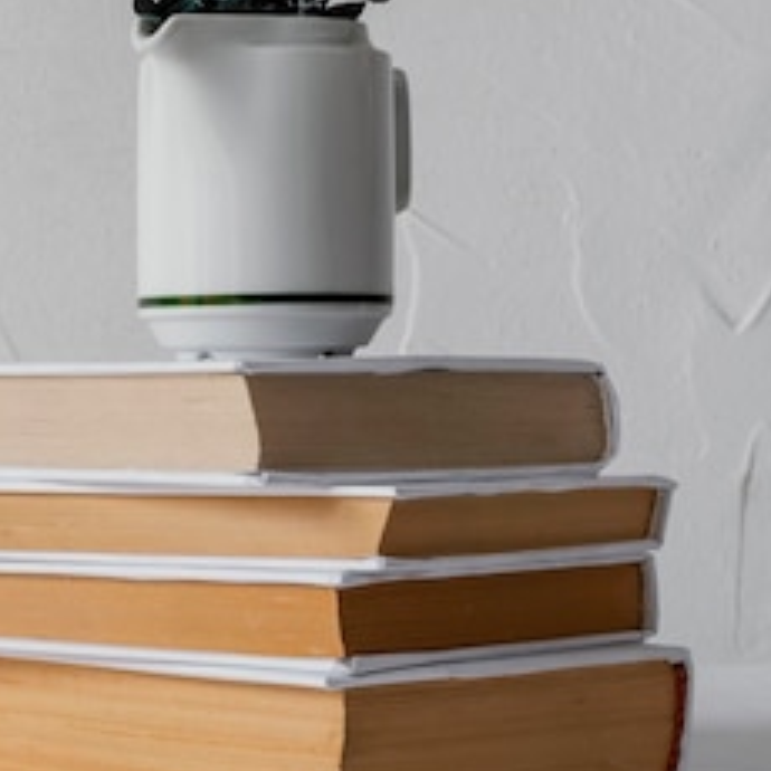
depth reading for the stack of books seen at column 266, row 588 ... 112.6 cm
point column 715, row 222 distance to camera ... 155.1 cm
camera-to-hardcover book seen at column 232, row 413 distance ... 112.6 cm
point column 25, row 739 camera depth ... 117.8 cm
distance from camera to the white ceramic vase seen at column 266, row 182 ... 119.4 cm
depth reading for the book seen at column 246, row 514 ... 113.1 cm
lens-to-point column 279, row 712 distance ... 111.5 cm
